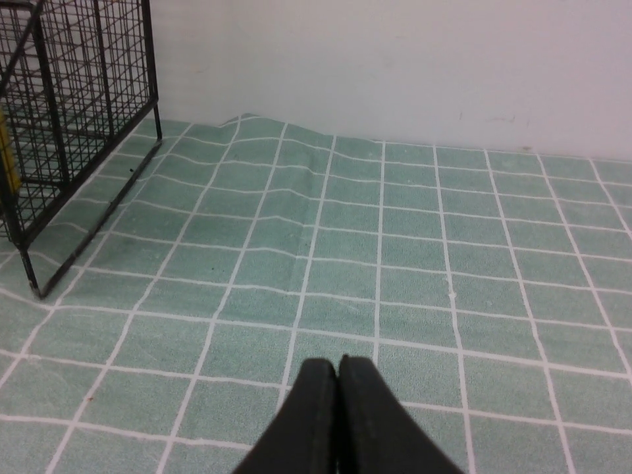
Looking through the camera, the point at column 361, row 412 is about 91 millimeters away.
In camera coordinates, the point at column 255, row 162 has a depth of 532 millimeters.
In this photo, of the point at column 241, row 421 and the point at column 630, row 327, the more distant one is the point at column 630, row 327.
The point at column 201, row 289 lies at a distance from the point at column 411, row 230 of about 171 millimeters.
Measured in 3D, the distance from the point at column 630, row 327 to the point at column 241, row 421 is 253 millimeters.
